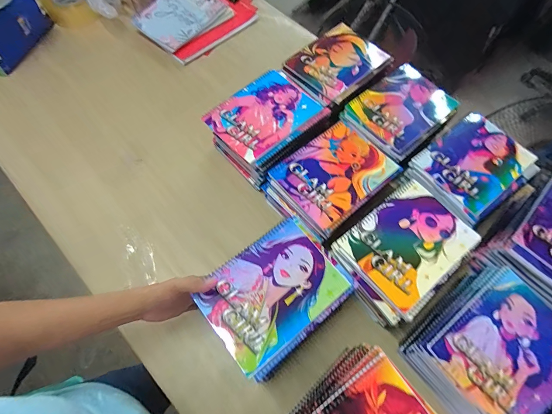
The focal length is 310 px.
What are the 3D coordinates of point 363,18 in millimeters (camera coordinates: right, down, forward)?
(664, -1418, 2374)

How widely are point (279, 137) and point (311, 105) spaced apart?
0.110m

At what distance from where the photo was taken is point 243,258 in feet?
1.638

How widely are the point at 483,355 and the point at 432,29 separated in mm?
2261

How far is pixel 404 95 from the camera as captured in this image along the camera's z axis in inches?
26.82

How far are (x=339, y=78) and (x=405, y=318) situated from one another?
50.6cm

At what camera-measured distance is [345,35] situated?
0.759 m

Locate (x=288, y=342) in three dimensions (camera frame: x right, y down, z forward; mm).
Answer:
(18, 191, 444)

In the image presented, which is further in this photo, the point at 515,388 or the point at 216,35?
the point at 216,35

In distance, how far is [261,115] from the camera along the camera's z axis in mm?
631

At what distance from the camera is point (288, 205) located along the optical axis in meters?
0.606

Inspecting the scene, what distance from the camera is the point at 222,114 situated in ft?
2.069

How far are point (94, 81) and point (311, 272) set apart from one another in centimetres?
81.2

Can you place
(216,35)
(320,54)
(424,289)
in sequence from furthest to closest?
(216,35) > (320,54) > (424,289)

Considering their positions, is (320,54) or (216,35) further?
(216,35)

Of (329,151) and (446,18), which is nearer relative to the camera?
(329,151)

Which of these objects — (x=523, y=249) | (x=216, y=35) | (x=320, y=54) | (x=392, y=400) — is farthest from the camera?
(x=216, y=35)

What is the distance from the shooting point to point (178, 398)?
500mm

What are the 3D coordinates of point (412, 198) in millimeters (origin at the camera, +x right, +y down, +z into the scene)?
(244, -14, 563)

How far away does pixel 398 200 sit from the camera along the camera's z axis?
559 mm

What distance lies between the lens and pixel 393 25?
223.5 centimetres

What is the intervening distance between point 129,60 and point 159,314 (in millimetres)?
718

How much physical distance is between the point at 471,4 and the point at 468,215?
200.1 cm
